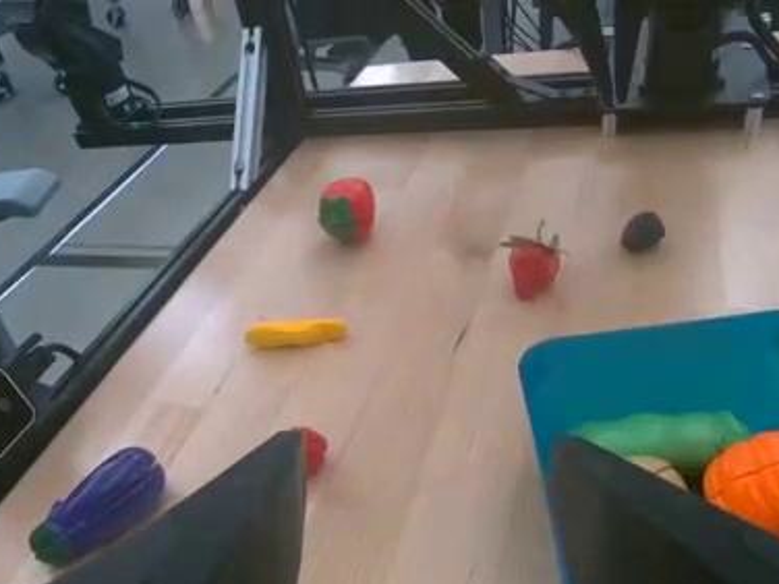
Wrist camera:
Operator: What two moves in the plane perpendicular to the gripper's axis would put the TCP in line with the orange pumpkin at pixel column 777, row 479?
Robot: 0.15 m to the right, 0.07 m down
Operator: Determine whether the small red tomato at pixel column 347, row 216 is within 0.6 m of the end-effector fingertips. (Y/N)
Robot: Y
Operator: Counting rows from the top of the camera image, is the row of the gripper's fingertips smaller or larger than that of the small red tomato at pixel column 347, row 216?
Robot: larger
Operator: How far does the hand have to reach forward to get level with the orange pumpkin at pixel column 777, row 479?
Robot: 0.13 m
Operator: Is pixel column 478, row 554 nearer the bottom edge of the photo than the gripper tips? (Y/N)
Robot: Y
